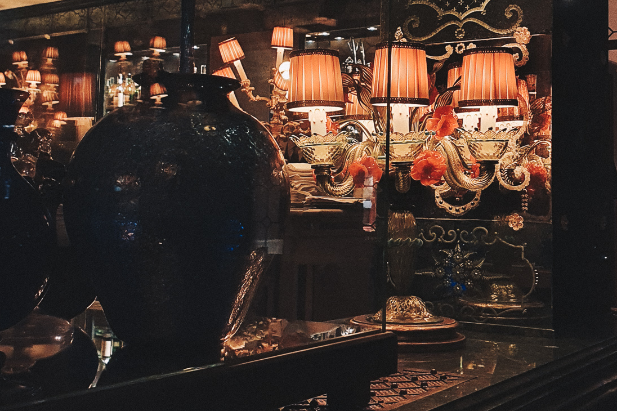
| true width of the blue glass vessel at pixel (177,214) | 0.3 m |
